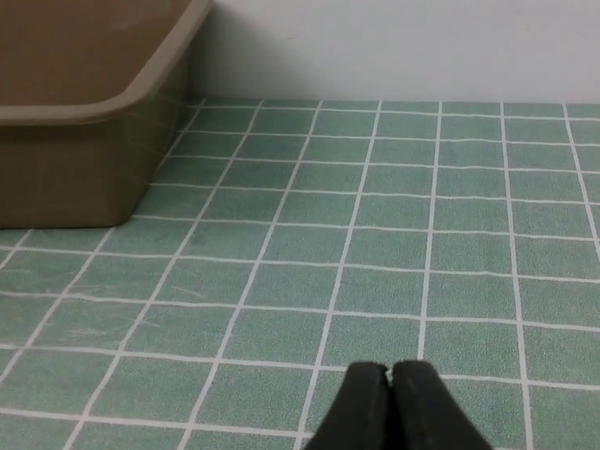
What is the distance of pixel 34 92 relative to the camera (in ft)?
1.959

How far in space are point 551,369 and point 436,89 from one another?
1.014ft

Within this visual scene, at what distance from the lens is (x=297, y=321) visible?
0.377 m

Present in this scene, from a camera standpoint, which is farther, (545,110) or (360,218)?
(545,110)

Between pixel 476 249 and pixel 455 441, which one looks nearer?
pixel 455 441

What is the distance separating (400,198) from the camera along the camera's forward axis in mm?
472

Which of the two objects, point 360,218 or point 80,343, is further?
point 360,218

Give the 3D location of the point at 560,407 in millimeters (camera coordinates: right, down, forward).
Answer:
(116, 82, 316)

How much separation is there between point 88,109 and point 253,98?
0.796 ft

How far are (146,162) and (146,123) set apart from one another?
0.031m

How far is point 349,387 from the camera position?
0.104 metres

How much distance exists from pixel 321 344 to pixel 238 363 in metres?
0.042

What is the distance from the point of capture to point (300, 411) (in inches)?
12.85

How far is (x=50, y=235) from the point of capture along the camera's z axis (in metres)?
0.460

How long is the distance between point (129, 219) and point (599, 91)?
0.375 metres

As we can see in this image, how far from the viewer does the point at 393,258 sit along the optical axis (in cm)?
41.8

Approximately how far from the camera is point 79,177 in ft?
1.403

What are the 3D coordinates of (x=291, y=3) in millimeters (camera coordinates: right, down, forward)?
(-6, -172, 567)

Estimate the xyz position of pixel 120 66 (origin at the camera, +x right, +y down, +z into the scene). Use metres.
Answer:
(-0.139, -0.123, 0.583)

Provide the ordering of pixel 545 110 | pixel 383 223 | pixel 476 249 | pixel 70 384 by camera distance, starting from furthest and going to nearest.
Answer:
pixel 545 110, pixel 383 223, pixel 476 249, pixel 70 384

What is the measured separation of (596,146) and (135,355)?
13.89 inches

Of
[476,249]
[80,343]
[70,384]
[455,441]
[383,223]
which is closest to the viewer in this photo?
[455,441]

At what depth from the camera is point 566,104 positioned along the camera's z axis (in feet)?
1.885
